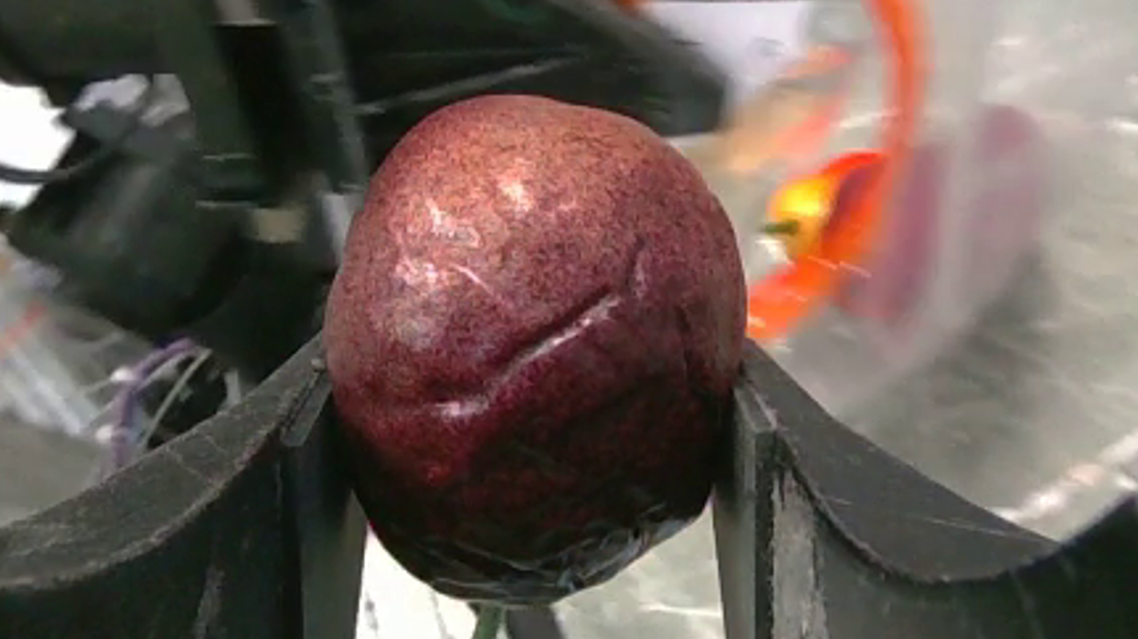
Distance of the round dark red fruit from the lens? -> 10.5 centimetres
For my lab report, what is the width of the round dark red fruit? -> 4.8 centimetres
